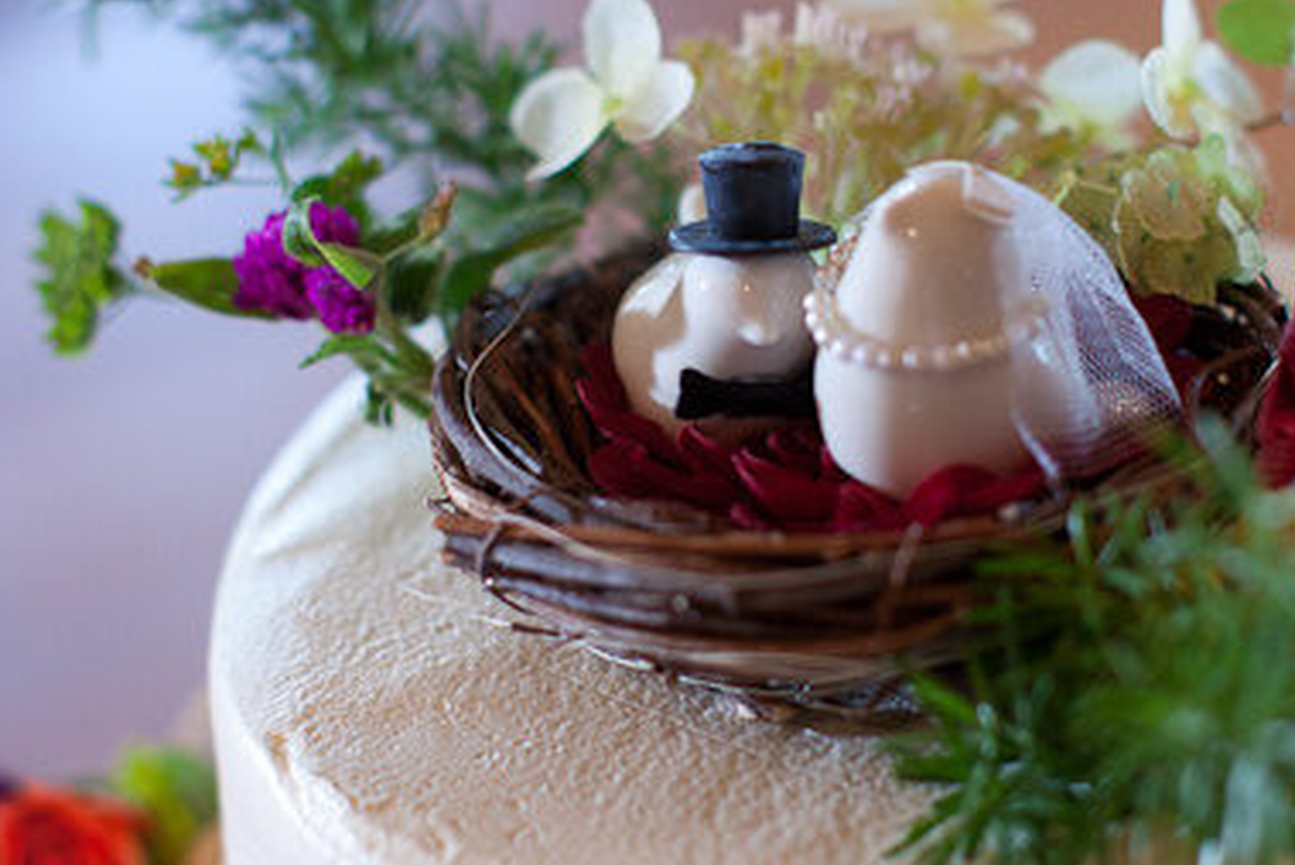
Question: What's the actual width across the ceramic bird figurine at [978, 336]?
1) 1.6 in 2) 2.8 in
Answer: 1) 1.6 in

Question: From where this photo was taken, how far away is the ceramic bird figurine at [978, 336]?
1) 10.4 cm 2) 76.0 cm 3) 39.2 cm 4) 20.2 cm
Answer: 3) 39.2 cm

